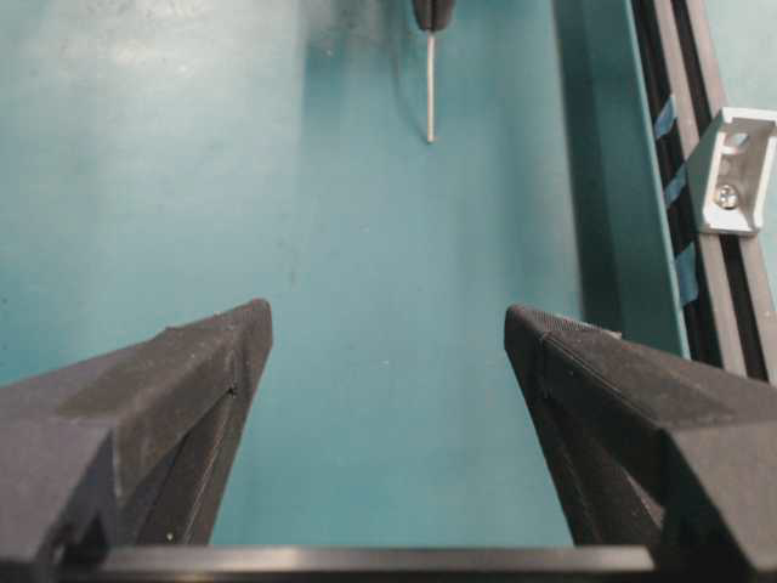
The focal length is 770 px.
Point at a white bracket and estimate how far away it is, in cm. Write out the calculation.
Pixel: (735, 169)
Endpoints: (725, 233), (734, 109)
Apparent span = sqrt((734 - 725)^2 + (233 - 109)^2) = 124 px
Actual span ≈ 3.8 cm
Depth = focal length * actual span / apparent span = 770 * 3.8 / 124 = 23.6 cm
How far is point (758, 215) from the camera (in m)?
0.237
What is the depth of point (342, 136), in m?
0.297
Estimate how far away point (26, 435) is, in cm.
9.3
